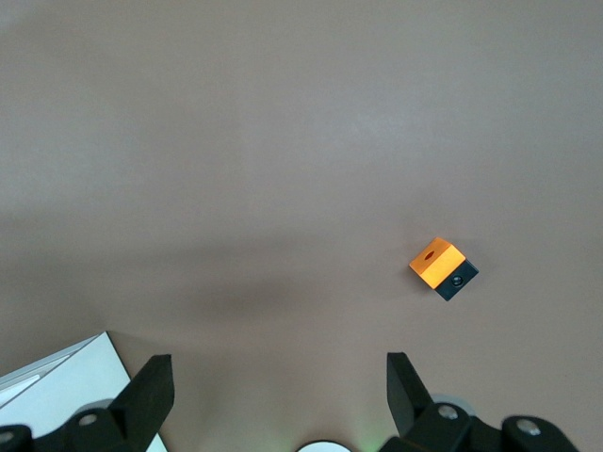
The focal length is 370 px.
camera depth of pixel (338, 369): 692 mm
pixel (585, 414) depth value: 683 mm
pixel (471, 104) depth estimate: 606 mm
pixel (85, 308) depth value: 694 mm
pixel (89, 289) depth value: 688 mm
pixel (352, 372) camera range: 692 mm
